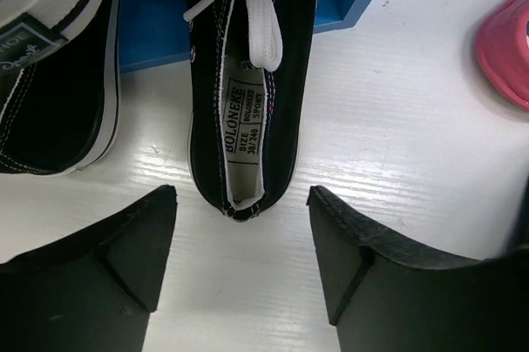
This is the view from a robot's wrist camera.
Which way should the end effector shift to line up with the pink flip-flop, left or right?

right

how much distance between gripper fingers and the black sneaker at (247, 100)
(in mm) Digits only.

49

What's the along-axis gap between the gripper tips and the pink flip-flop (mm)? Digits only.

104

